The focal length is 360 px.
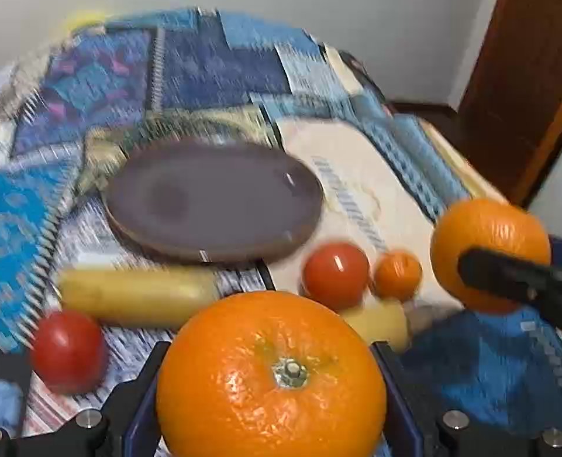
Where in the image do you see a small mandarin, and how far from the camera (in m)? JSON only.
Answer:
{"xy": [397, 275], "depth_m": 0.245}

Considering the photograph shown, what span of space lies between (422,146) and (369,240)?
172mm

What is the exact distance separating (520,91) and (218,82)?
1.918 meters

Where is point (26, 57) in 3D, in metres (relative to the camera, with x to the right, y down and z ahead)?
(-0.515, -0.365, 0.540)

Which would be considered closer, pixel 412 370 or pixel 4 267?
pixel 412 370

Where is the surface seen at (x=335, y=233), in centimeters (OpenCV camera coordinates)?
(4.7, 0.4, 30.4)

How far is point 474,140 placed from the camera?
6.676 ft

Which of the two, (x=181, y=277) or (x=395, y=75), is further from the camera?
(x=395, y=75)

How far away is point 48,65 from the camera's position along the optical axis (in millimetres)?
487

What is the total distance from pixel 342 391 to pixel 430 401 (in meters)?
0.025

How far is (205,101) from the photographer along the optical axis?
505mm

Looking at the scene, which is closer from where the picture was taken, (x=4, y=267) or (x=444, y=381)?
(x=444, y=381)

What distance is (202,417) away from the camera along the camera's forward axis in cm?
6.9

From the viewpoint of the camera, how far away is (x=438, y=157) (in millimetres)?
396

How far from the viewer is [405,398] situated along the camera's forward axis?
79mm

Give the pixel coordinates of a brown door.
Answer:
[560,25]

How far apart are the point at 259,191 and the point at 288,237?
0.081m

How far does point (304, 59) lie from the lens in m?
0.610

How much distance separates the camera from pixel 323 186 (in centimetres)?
35.5

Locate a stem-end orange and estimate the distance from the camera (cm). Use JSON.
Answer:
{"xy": [271, 397], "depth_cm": 7.1}
